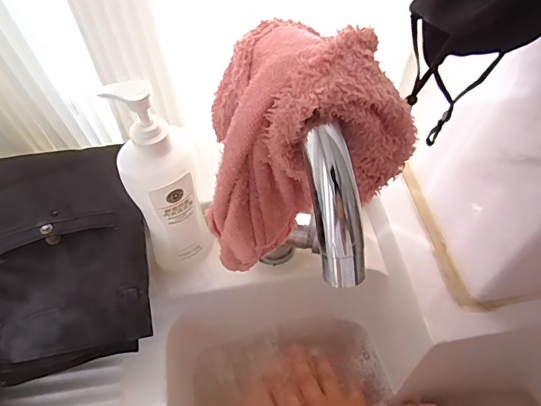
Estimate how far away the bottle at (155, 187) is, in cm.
41.3
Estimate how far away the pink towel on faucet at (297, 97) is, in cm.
26.6
